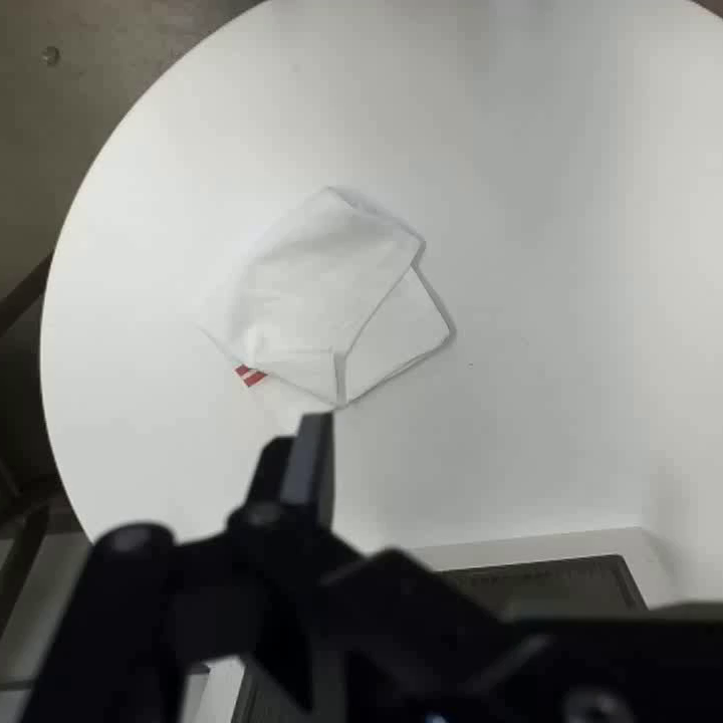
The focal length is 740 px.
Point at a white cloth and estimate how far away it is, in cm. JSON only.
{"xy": [322, 290], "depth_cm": 68.7}
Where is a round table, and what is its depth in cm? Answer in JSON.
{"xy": [655, 251], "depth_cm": 67.8}
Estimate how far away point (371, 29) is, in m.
0.610
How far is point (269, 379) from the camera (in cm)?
72.8
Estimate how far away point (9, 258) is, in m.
1.361
